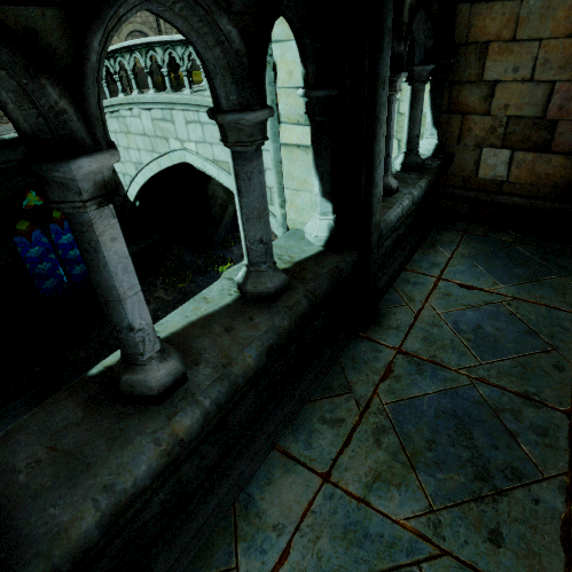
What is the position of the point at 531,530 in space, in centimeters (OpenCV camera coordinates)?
(144, 142, 219)

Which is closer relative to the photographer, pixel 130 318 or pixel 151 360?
pixel 130 318

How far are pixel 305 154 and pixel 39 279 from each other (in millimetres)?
31056

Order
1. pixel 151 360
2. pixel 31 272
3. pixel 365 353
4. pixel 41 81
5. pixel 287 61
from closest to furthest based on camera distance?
pixel 41 81 < pixel 151 360 < pixel 287 61 < pixel 365 353 < pixel 31 272

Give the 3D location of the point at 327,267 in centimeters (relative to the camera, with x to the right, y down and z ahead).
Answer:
(34, -16, 292)

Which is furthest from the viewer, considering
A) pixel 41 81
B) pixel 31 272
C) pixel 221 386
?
pixel 31 272

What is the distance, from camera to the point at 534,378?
303cm

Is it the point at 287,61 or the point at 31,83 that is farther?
the point at 287,61

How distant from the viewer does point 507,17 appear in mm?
4208

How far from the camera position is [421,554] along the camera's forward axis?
2.17 meters

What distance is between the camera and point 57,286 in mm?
29520

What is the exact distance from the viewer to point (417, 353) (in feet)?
11.1

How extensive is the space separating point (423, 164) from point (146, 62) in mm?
7761

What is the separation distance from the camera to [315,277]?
2.81 m

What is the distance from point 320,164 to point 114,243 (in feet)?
6.01

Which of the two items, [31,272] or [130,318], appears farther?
[31,272]

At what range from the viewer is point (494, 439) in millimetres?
2654

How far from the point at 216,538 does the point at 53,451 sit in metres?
1.13

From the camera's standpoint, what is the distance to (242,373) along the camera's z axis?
2.17 meters

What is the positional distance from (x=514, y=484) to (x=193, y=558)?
203cm

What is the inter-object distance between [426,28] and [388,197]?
6.17 feet

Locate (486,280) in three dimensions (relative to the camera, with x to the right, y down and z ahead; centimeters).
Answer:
(237, -8, 420)

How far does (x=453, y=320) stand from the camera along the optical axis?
3695 mm
